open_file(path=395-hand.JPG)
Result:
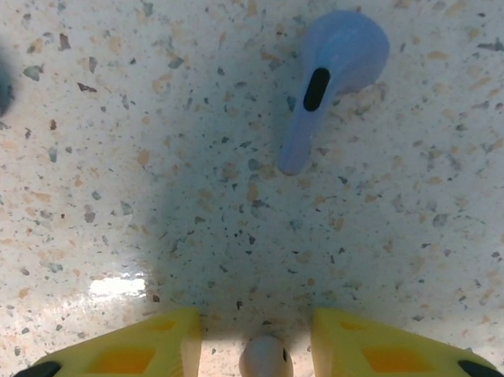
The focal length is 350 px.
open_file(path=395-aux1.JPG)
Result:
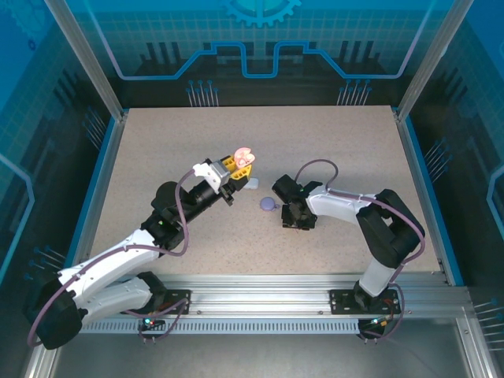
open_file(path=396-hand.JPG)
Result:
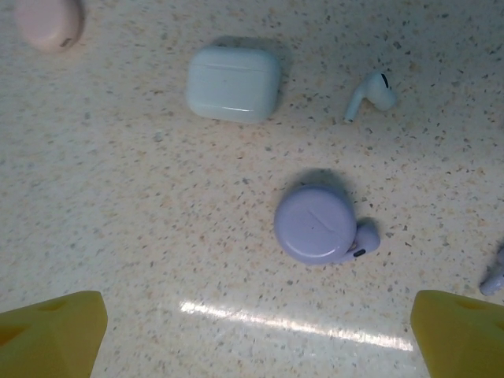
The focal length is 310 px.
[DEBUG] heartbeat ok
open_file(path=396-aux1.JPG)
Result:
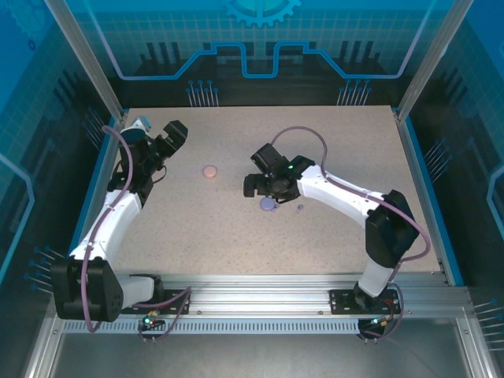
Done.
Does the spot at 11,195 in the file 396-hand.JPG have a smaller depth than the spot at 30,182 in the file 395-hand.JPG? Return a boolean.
False
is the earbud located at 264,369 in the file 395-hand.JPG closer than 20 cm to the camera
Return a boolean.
True
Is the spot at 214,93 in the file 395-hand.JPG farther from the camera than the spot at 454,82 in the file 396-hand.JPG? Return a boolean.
False
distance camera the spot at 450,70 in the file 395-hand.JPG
~7.3 cm.
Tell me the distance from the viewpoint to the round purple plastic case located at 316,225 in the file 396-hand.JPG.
~18.0 cm.
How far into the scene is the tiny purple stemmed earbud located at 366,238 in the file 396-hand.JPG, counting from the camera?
~18.3 cm.
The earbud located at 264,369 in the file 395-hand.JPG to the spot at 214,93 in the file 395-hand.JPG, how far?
~6.6 cm.
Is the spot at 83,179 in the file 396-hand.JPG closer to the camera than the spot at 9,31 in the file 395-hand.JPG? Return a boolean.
False
